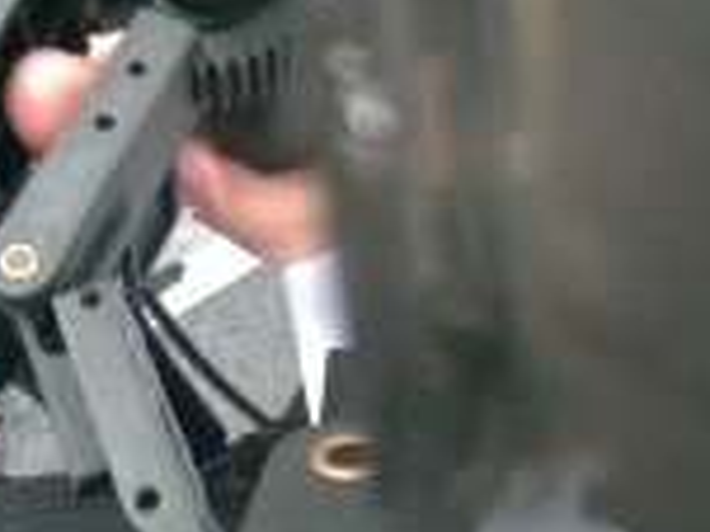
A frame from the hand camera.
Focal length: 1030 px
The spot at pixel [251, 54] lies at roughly 15.3 centimetres from the camera.
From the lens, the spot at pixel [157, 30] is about 14.8 centimetres away.
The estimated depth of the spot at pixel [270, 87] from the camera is 16.0 centimetres.
